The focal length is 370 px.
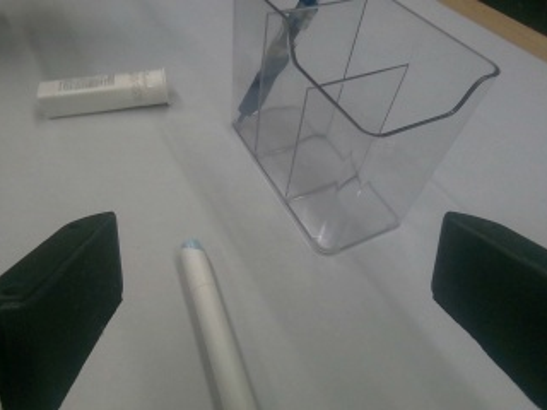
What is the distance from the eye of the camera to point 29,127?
244 mm

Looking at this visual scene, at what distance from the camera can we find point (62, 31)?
1.074 ft

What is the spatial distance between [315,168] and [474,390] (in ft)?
0.401

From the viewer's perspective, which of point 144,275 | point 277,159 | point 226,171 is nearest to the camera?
point 144,275

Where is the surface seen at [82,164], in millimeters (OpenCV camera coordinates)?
(-123, -26, 229)

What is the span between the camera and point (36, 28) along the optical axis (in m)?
0.325

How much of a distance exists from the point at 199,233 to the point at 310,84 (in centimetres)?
10.1

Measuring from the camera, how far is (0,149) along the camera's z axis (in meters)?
0.228

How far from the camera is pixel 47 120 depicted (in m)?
0.251

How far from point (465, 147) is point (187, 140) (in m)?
0.201

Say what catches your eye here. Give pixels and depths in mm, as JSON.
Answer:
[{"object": "marker", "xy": [214, 325], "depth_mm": 168}, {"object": "organizer", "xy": [354, 128], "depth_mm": 146}]

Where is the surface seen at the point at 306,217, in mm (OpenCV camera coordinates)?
(18, 7, 208)

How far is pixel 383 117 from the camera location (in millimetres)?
211

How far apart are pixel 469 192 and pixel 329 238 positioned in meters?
0.116

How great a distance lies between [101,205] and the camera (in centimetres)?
21.1

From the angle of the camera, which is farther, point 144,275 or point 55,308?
point 144,275

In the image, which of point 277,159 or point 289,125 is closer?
point 289,125

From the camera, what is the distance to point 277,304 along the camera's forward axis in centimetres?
18.7
